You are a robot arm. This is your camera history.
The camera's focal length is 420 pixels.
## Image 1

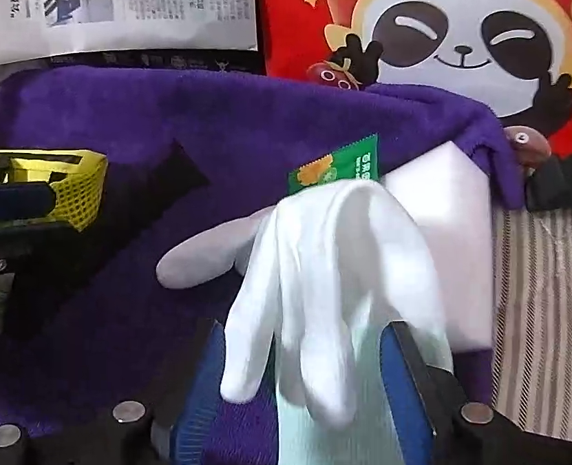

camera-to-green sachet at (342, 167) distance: 203 mm
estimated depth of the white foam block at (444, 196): 156 mm
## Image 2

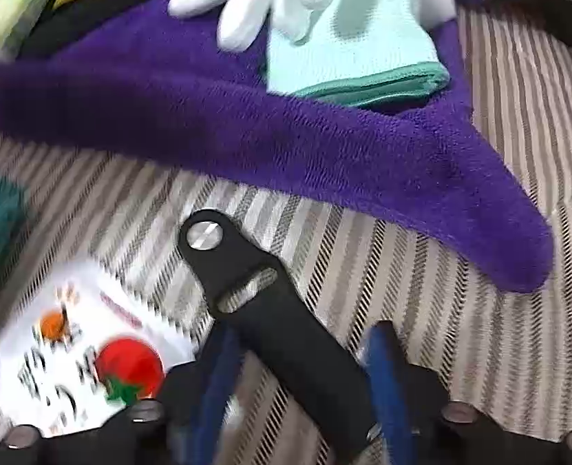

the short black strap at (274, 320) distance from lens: 126 mm
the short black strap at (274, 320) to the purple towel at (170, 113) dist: 77 mm
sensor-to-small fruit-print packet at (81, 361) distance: 119 mm
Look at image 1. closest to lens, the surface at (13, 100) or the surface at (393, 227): The surface at (393, 227)
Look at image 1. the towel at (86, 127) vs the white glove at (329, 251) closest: The white glove
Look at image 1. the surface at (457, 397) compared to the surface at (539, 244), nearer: The surface at (457, 397)
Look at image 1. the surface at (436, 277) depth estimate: 115 mm
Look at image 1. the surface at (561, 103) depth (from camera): 186 mm
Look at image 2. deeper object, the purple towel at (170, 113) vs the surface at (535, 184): The surface at (535, 184)
